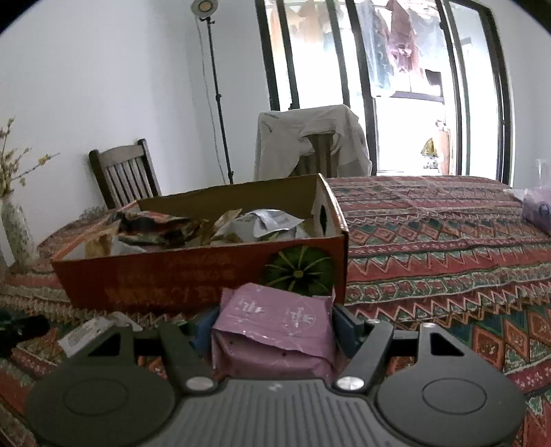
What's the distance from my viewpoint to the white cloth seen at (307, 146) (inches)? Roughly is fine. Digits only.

43

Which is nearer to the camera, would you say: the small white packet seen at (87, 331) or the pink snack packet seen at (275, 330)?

pink snack packet

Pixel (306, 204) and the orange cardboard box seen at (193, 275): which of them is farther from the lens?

pixel (306, 204)

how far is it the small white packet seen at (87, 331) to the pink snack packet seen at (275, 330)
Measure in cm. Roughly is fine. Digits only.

20

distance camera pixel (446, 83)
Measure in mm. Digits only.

2422

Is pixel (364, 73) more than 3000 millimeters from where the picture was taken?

No.

